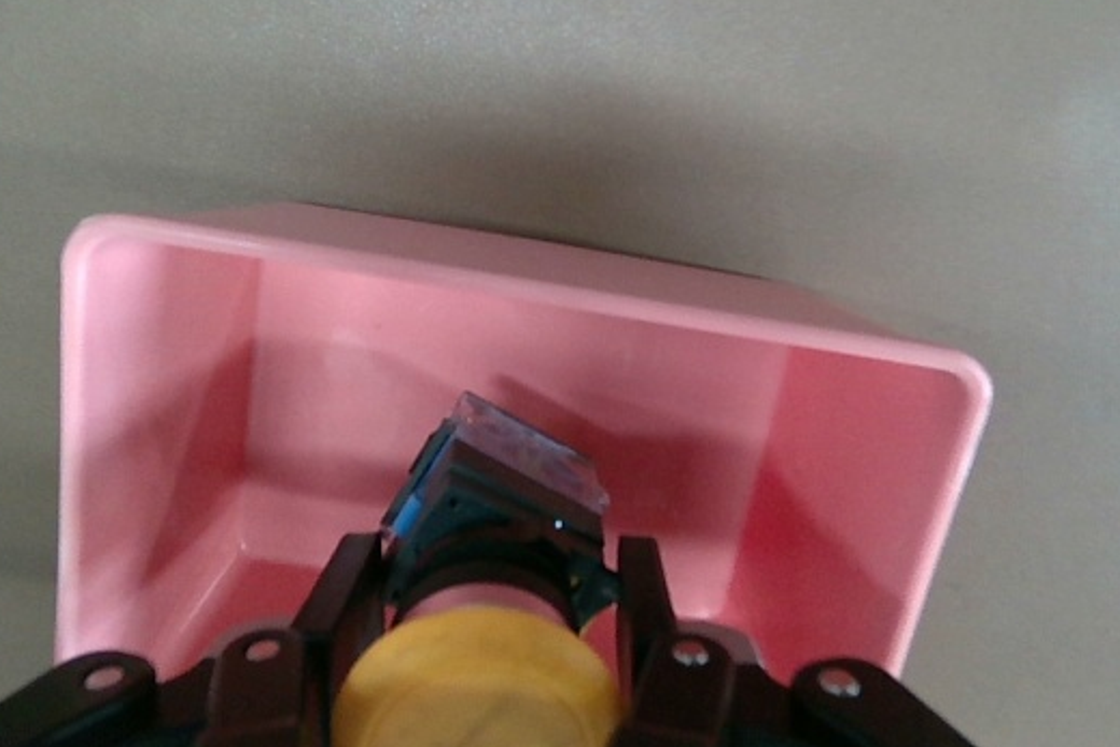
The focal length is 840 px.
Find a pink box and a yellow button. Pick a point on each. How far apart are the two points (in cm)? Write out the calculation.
Pink box: pixel (263, 360), depth: about 20.1 cm
Yellow button: pixel (483, 700), depth: about 10.4 cm
Difference across the image: about 7.0 cm
Depth difference = 20.1 - 10.4 = 9.7 cm
Distance = sqrt(difference across the image^2 + depth difference^2) = sqrt(7.0^2 + 9.7^2) = 12.0 cm
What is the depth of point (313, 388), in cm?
20.3
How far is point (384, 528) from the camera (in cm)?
15.4
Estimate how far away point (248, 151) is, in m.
0.19
